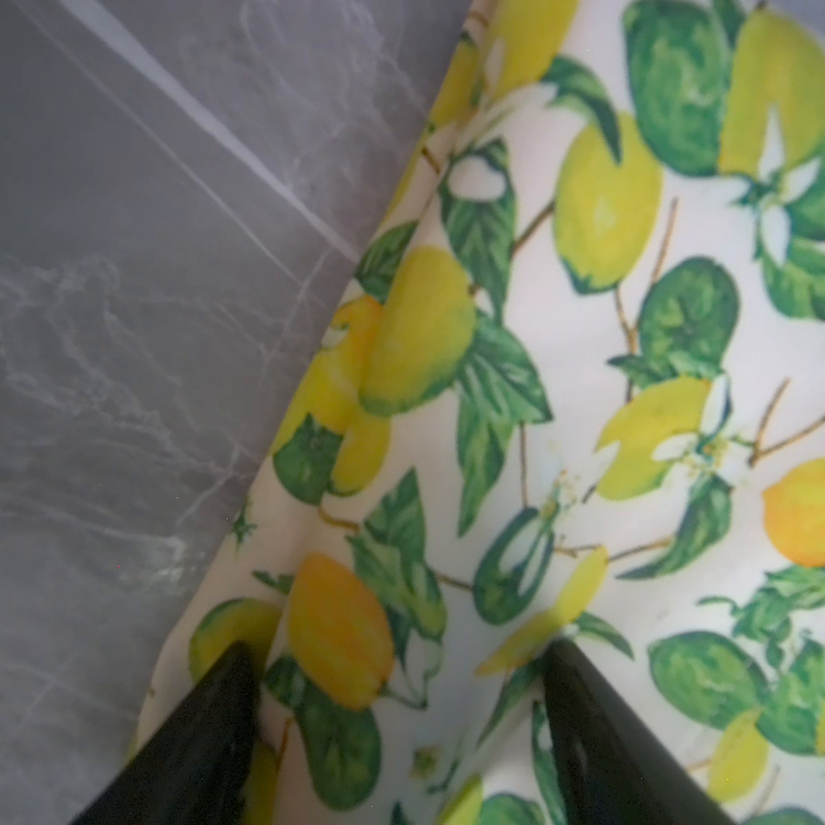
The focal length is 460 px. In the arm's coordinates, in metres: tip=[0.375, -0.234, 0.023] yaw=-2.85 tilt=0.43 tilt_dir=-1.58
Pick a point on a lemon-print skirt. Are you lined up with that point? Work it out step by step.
Lemon-print skirt: at (682, 416)
Spot straight below the gripper: (405, 666)
Offset right in the image ≈ 0.044 m
Offset up in the image ≈ 0.049 m
Image right, in the arm's axes = (cos(yaw), sin(yaw)) = (cos(-2.85), sin(-2.85)) = (-0.958, -0.287)
Image up, in the arm's axes = (-sin(yaw), cos(yaw)) = (0.287, -0.958)
Move = offset right × image right + offset up × image up = 0.044 × (-0.958, -0.287) + 0.049 × (0.287, -0.958) = (-0.028, -0.060) m
New position = tip + move = (0.375, -0.234) + (-0.028, -0.060) = (0.347, -0.294) m
Length of the move = √((-0.028)² + (-0.060)²) = 0.066 m
Lined up (within 0.02 m)? 0.066 ≥ 0.02, so no
